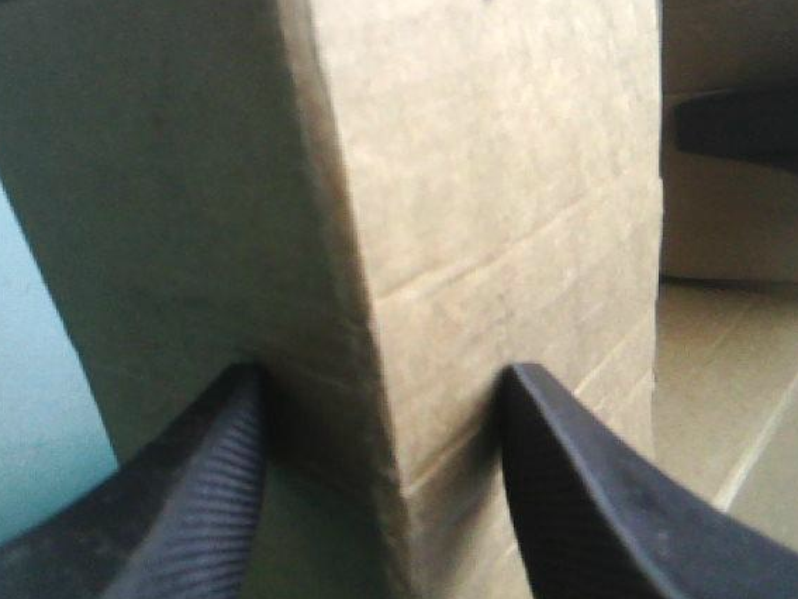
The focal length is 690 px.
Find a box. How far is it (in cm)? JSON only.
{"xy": [346, 159], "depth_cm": 8.6}
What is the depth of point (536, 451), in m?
0.097
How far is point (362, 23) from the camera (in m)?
0.087
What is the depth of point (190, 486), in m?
0.079
